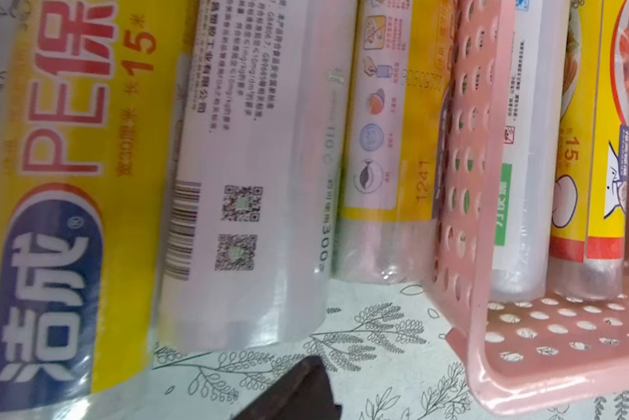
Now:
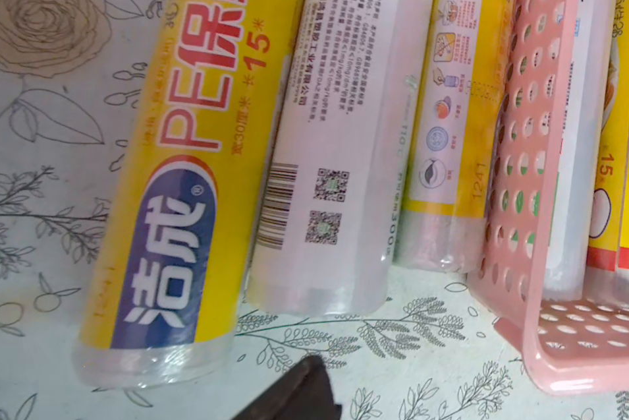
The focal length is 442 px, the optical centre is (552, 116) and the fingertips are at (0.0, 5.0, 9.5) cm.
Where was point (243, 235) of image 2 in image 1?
[146, 263]
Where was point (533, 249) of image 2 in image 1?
[477, 255]
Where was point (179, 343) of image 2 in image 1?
[71, 398]
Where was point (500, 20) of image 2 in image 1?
out of view
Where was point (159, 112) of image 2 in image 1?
[17, 133]
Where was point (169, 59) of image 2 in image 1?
[25, 69]
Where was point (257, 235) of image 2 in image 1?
[164, 263]
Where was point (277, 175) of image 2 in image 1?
[180, 194]
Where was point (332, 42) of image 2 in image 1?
[232, 37]
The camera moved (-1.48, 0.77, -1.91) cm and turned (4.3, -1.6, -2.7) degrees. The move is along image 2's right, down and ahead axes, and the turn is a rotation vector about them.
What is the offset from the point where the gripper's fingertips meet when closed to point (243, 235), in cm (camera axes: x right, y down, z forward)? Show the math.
In image 1: (146, 263)
Lens distortion: small
Corrected for the turn = (146, 263) rotated by (-4.3, 1.6, 2.7) degrees = (151, 277)
Shift in x = 151 - 243 = -92 px
Pixels from centre = 151 - 552 = -401 px
Depth = (focal length * move right - pixels from centre * move ahead) / shift = (442 * (-1.48) - (-401) * (-1.91)) / (-92) = (-654.16 - 765.91) / (-92) = -1420.07 / (-92) = 15.4 cm
Right of the camera ~ -10.8 cm
Down from the camera ~ 3.8 cm
Offset = (right, down, depth) - fingertips = (-10.8, 3.8, 15.4) - (0.0, 5.0, 9.5) = (-10.8, -1.2, 5.9) cm
Between the fingers? no
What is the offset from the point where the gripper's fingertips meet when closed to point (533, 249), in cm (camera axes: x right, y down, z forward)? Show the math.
In image 1: (477, 255)
Lens distortion: small
Corrected for the turn = (477, 255) rotated by (-4.3, 1.6, 2.7) degrees = (480, 288)
Shift in x = 480 - 533 = -53 px
Pixels from centre = 480 - 552 = -72 px
Depth = (focal length * move right - pixels from centre * move ahead) / shift = (442 * (-1.48) - (-72) * (-1.91)) / (-53) = (-654.16 - 137.52) / (-53) = -791.68 / (-53) = 14.9 cm
Right of the camera ~ -0.6 cm
Down from the camera ~ 4.2 cm
Offset = (right, down, depth) - fingertips = (-0.6, 4.2, 14.9) - (0.0, 5.0, 9.5) = (-0.6, -0.8, 5.4) cm
Between the fingers? no
